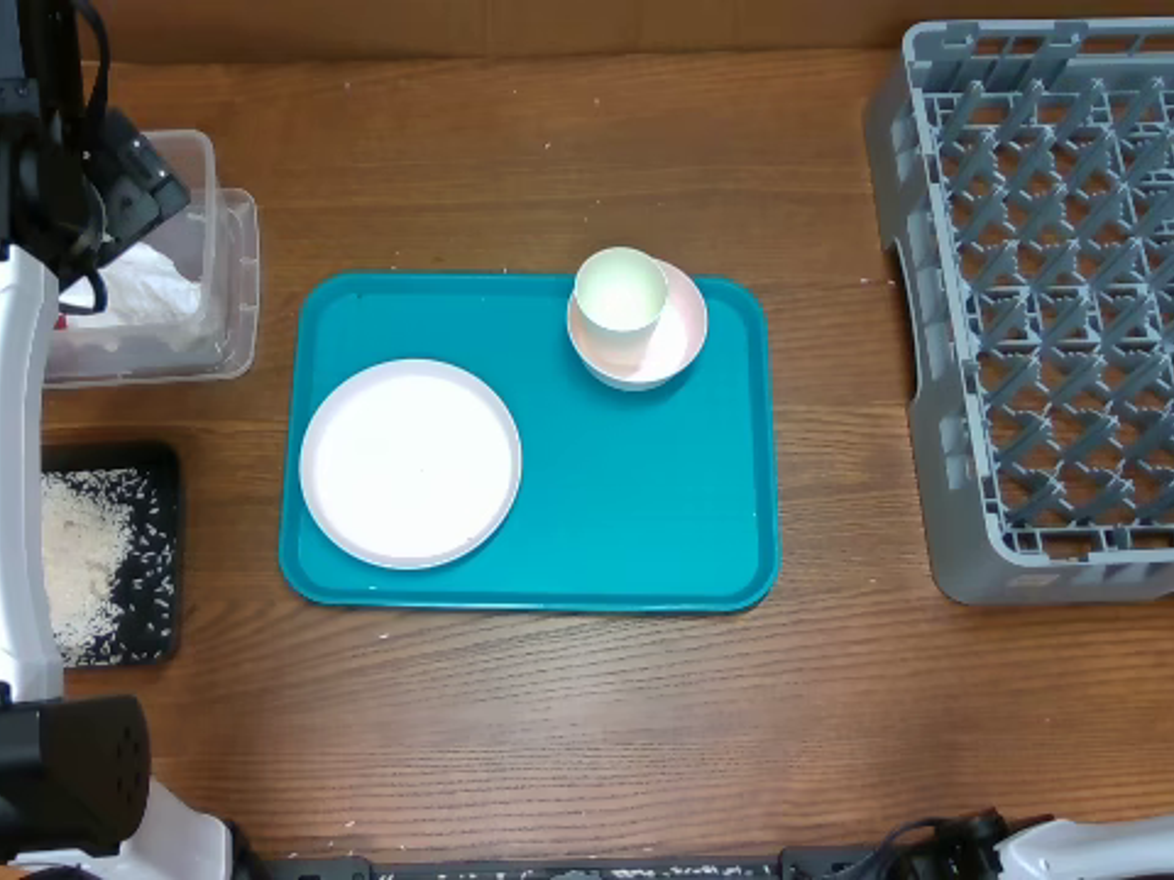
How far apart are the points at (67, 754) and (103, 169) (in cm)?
34.4
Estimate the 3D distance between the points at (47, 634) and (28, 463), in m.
0.069
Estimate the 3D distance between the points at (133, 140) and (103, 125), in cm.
2.0
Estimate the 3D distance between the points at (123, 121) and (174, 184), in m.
0.046
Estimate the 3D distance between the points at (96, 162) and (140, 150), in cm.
3.2
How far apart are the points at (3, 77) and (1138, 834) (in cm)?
66.2
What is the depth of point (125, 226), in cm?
62.9
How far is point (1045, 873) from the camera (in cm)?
63.4
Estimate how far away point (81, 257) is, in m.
0.586
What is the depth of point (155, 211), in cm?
63.2
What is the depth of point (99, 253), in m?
0.626
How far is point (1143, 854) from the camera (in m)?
0.568
